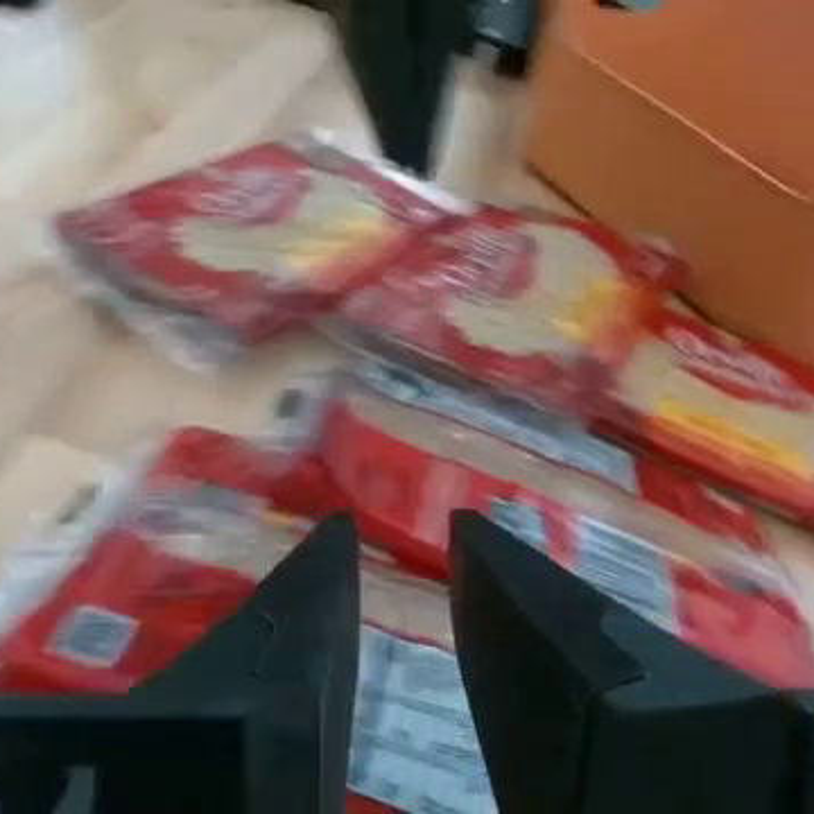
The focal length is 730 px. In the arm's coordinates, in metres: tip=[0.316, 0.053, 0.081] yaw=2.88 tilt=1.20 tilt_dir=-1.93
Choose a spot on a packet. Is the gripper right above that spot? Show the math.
Packet: pixel (227, 249)
Where the gripper would land: (294, 781)
Offset right in the image ≈ -0.041 m
Offset up in the image ≈ 0.190 m
Image right, in the arm's axes = (cos(yaw), sin(yaw)) = (cos(2.88), sin(2.88)) = (-0.966, 0.259)
Image up, in the arm's axes = (-sin(yaw), cos(yaw)) = (-0.259, -0.966)
Move = offset right × image right + offset up × image up = -0.041 × (-0.966, 0.259) + 0.190 × (-0.259, -0.966) = (-0.010, -0.194) m
Goal = tip + move = (0.316, 0.053) + (-0.010, -0.194) = (0.306, -0.141) m
Distance to move = √((-0.010)² + (-0.194)²) = 0.194 m
Lined up (within 0.02 m)? 0.194 ≥ 0.02, so no
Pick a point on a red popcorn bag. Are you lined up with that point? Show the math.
Red popcorn bag: pixel (720, 403)
Where the gripper would land: (294, 781)
Offset right in the image ≈ 0.162 m
Offset up in the image ≈ 0.151 m
Image right, in the arm's axes = (cos(yaw), sin(yaw)) = (cos(2.88), sin(2.88)) = (-0.966, 0.259)
Image up, in the arm's axes = (-sin(yaw), cos(yaw)) = (-0.259, -0.966)
Move = offset right × image right + offset up × image up = 0.162 × (-0.966, 0.259) + 0.151 × (-0.259, -0.966) = (-0.196, -0.104) m
Goal = tip + move = (0.316, 0.053) + (-0.196, -0.104) = (0.120, -0.051) m
Distance to move = √((-0.196)² + (-0.104)²) = 0.222 m
Lined up (within 0.02 m)? 0.222 ≥ 0.02, so no
